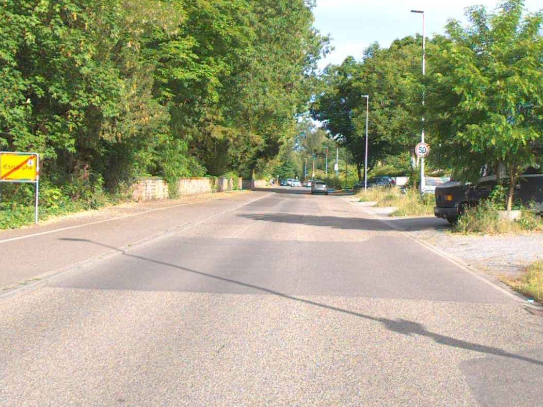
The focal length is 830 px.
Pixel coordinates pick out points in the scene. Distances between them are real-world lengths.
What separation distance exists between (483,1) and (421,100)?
3.11 meters

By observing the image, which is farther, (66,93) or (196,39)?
(196,39)

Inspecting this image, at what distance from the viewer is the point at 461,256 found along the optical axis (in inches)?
652

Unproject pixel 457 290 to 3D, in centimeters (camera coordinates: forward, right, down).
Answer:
(1133, 254, 114)

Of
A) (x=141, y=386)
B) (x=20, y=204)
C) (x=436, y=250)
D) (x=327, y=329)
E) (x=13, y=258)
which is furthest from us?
(x=20, y=204)

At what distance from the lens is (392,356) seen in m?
7.16

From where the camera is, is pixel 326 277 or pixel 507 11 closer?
pixel 326 277

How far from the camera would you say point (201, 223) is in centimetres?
2523

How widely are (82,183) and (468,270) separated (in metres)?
18.6

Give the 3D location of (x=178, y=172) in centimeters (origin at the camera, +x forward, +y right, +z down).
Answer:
(5167, -574, -182)

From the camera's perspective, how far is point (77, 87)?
77.5 feet

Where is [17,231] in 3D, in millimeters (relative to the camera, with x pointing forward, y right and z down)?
(18478, -5551, 588)

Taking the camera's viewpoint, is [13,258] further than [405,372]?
Yes

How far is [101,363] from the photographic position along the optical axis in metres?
6.76

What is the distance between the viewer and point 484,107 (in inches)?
841

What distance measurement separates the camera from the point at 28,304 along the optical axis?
31.5 ft

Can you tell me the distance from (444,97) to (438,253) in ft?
22.2

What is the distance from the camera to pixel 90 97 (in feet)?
78.2

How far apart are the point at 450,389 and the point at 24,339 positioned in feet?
12.8

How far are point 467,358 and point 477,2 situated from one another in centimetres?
1725

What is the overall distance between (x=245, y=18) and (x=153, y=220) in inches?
676

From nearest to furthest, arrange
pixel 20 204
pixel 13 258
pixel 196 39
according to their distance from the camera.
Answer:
1. pixel 13 258
2. pixel 20 204
3. pixel 196 39

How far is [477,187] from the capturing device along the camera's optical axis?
2525 centimetres
